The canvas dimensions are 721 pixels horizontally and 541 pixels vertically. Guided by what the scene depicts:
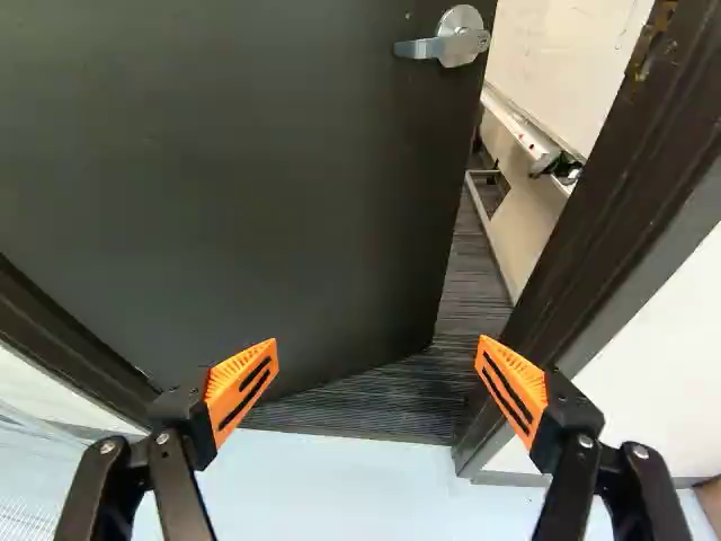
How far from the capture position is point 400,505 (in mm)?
755

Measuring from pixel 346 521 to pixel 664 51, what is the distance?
103.4 centimetres

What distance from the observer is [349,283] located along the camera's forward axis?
0.743 meters

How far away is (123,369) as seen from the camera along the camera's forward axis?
2.111 feet

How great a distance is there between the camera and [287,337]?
79.9 cm

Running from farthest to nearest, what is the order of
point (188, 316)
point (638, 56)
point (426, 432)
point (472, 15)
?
point (426, 432), point (188, 316), point (472, 15), point (638, 56)

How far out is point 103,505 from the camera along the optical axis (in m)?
0.079

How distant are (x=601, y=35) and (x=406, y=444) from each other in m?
1.288

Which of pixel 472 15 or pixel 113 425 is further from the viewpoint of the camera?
pixel 113 425

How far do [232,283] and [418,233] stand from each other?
0.476 meters

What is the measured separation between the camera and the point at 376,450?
86.2cm

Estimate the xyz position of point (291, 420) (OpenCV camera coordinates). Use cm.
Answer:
(-28.2, 49.3, 94.7)

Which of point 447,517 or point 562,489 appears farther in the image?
point 447,517

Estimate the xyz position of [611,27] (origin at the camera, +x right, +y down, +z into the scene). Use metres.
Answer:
(0.595, -0.629, 0.627)

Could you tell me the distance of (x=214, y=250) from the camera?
554mm

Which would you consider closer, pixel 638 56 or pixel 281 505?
pixel 638 56

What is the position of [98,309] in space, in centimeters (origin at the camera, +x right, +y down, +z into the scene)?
(-57.3, 5.7, 55.3)

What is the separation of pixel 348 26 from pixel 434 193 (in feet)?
1.161

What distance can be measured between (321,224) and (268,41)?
12.29 inches

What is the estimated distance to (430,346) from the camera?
44.93 inches

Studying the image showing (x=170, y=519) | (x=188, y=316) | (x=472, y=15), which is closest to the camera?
(x=170, y=519)

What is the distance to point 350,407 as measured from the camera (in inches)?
38.35

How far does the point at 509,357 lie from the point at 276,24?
0.510 meters
